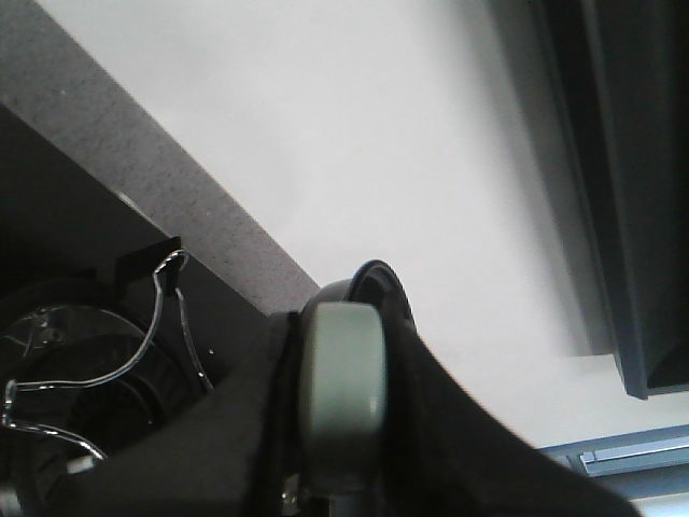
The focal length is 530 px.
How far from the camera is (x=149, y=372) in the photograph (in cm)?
30.1

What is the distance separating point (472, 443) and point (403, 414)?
0.02 m

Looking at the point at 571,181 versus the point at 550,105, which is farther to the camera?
the point at 571,181

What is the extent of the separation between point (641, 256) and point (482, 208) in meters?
0.15

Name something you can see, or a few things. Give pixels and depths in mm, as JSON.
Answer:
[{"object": "white wall", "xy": [377, 141], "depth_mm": 464}, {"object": "grey-green rounded handle", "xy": [341, 389], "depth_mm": 94}]

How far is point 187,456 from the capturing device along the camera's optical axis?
0.212ft

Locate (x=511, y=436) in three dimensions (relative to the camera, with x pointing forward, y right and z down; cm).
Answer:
(7.4, 2.3, 2.8)

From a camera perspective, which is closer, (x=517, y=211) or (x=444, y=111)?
(x=444, y=111)

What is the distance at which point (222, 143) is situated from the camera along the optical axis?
1.536 feet

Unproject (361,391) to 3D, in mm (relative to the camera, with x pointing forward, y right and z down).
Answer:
(94, 3, 28)

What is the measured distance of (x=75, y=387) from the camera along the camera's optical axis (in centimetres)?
25.9

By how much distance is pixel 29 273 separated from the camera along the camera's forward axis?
0.30m

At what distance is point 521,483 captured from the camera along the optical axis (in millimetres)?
62

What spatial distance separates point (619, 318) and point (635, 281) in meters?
0.07

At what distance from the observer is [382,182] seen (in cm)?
50.5

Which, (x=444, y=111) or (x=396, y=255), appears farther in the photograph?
(x=396, y=255)

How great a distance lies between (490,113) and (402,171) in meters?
0.10

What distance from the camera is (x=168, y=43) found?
1.285 feet
